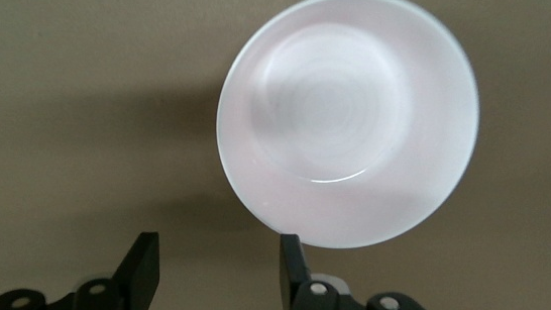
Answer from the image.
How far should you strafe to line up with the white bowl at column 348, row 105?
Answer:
Right: 6.7 cm
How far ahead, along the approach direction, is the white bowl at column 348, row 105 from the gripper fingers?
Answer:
Roughly 5.3 cm
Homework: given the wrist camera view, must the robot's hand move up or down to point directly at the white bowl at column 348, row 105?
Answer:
Up
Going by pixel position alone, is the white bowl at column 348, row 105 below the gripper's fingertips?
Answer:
No
